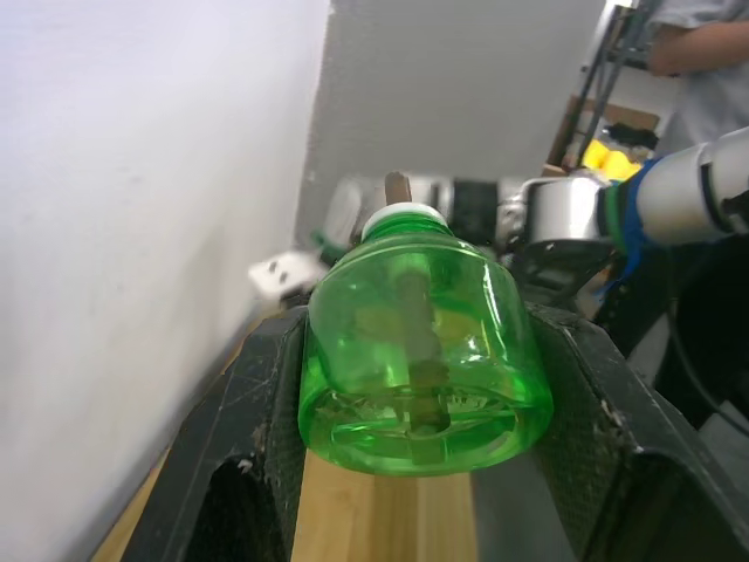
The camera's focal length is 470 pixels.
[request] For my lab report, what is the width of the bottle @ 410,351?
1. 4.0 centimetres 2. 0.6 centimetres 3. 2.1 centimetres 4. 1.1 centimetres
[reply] 1. 4.0 centimetres
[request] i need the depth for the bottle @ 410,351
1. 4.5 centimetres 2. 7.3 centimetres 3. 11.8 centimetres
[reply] 2. 7.3 centimetres
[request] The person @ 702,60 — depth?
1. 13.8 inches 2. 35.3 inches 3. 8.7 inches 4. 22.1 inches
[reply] 2. 35.3 inches
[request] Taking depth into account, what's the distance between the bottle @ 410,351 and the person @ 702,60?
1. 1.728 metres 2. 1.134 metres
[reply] 2. 1.134 metres
